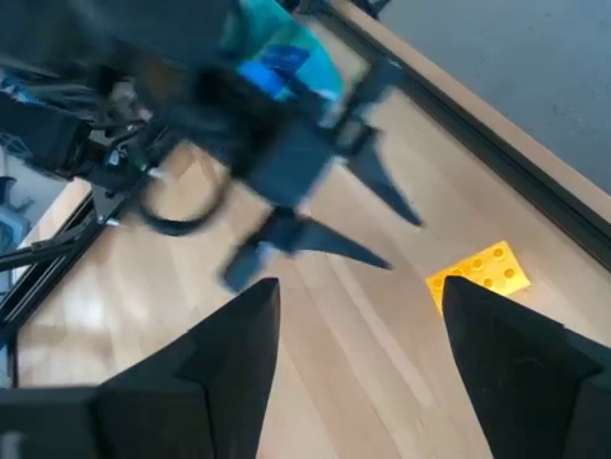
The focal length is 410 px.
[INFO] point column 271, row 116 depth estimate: 25.6 cm
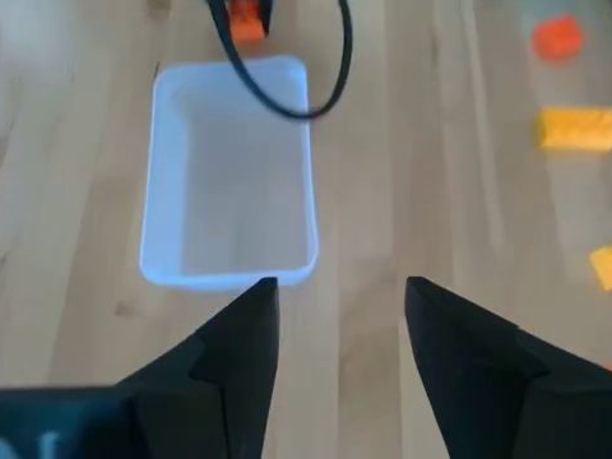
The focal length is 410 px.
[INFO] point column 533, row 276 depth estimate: 34.4 cm
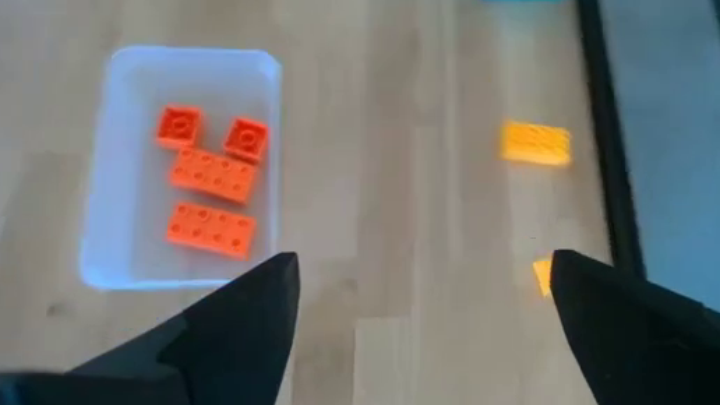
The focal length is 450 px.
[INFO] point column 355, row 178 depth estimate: 41.9 cm
